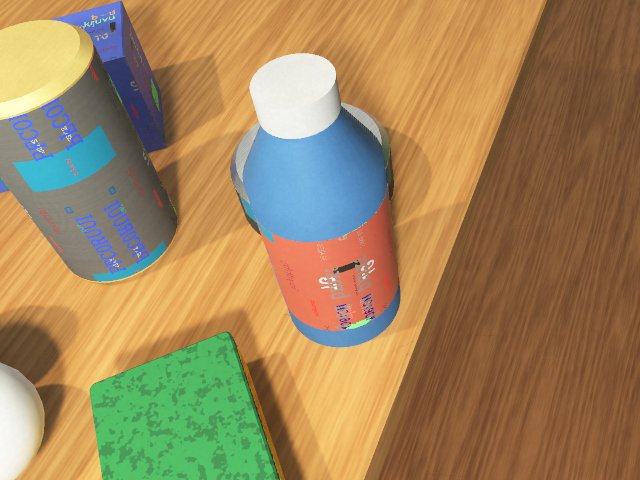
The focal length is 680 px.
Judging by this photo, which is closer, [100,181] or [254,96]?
[254,96]

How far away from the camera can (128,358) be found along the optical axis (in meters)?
0.331

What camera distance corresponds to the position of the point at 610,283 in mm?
1031

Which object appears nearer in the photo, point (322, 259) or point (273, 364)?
point (322, 259)

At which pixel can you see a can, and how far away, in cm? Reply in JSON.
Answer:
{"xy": [78, 155], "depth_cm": 29.6}

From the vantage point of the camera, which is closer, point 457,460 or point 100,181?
point 100,181

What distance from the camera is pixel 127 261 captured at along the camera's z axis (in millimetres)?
349

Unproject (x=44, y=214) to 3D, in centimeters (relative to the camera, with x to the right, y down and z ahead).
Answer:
(-12.9, -1.2, 31.8)

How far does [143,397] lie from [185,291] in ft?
0.266

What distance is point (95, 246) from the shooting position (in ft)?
1.100

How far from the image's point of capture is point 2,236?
1.309 ft

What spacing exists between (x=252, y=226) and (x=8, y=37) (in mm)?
145

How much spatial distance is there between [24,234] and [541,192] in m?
0.948

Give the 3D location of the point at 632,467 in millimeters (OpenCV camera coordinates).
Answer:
(396, 288, 860)

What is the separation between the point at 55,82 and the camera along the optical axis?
275 millimetres

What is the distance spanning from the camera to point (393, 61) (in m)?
0.443

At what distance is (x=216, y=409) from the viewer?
0.271 m

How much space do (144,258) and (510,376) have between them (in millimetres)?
731
